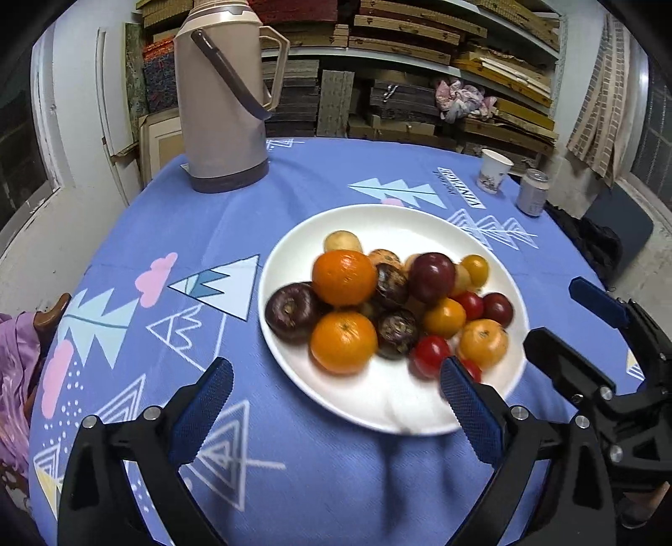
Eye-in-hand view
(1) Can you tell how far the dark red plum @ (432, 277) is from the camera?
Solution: 180 mm
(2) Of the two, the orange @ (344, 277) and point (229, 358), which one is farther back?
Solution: point (229, 358)
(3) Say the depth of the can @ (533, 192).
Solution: 384 mm
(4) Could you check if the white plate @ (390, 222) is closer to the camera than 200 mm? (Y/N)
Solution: N
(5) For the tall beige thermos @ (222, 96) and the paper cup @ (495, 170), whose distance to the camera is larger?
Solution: the paper cup
